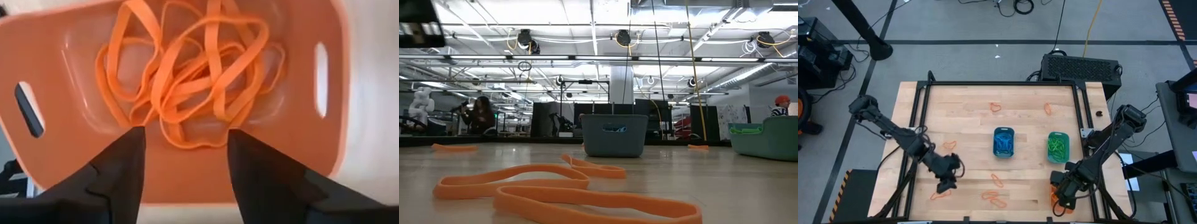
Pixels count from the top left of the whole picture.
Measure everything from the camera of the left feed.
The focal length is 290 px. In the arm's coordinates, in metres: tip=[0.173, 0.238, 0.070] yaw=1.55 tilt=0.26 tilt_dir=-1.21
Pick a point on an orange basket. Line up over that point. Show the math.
Orange basket: pixel (303, 79)
Spot straight below the gripper: (205, 80)
Error right in the picture ≈ 0.049 m
Error up in the picture ≈ 0.006 m
Picture right, in the arm's axes = (cos(yaw), sin(yaw)) = (cos(1.55), sin(1.55)) = (0.021, 1.000)
Picture up, in the arm's axes = (-sin(yaw), cos(yaw)) = (-1.000, 0.021)
Move = error right × picture right + error up × picture up = 0.049 × (0.021, 1.000) + 0.006 × (-1.000, 0.021) = (-0.005, 0.049) m
New position = tip + move = (0.173, 0.238) + (-0.005, 0.049) = (0.168, 0.287) m
Distance to move = √((-0.005)² + 0.049²) = 0.049 m
Lined up to begin with (within 0.02 m)? 0.049 ≥ 0.02, so no
